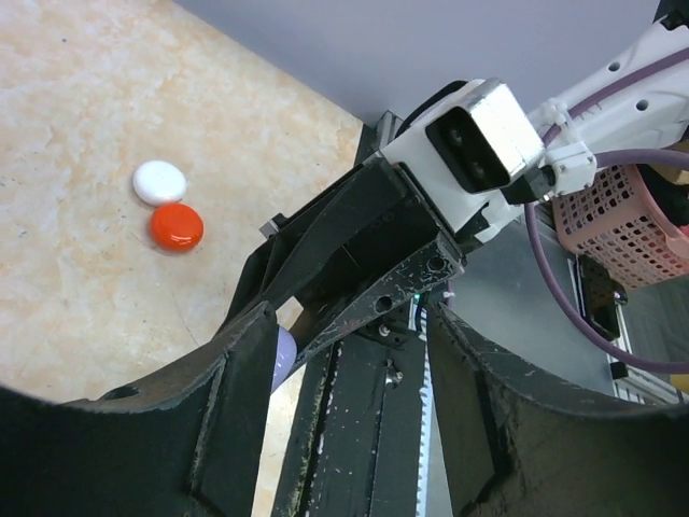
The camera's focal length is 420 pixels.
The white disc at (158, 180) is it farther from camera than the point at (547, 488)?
Yes.

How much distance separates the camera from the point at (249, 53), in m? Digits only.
0.594

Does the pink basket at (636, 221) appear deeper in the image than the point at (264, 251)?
Yes.

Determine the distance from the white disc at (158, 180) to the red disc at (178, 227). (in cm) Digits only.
5.5

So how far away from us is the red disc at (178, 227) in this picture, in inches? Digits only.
15.6

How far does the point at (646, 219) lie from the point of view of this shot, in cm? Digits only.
68.3

